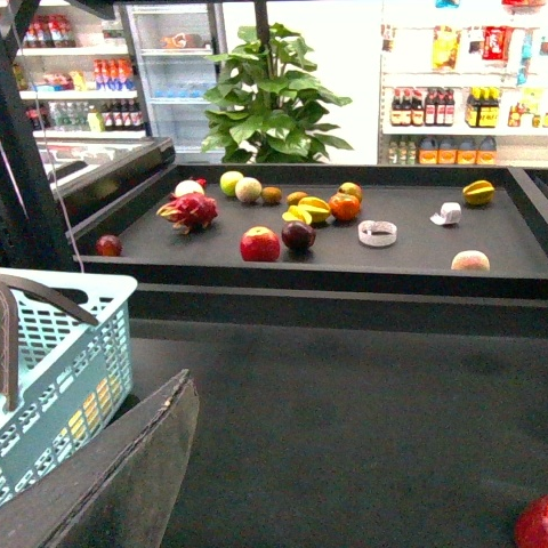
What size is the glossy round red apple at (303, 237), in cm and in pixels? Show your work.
Physical size ≈ 7.9 cm
Endpoints: (282, 232), (315, 240)
Size in pixels = sqrt((315 - 282)^2 + (240 - 232)^2) = 34 px
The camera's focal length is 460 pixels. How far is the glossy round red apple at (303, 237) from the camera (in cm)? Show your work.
Depth = focal length * physical size / size in pixels = 460 * 7.9 / 34 = 106.9 cm
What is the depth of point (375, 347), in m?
0.786
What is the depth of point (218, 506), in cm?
54.1
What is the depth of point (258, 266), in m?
0.890
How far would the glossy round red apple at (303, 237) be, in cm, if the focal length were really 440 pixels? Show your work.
Depth = focal length * physical size / size in pixels = 440 * 7.9 / 34 = 102.2 cm
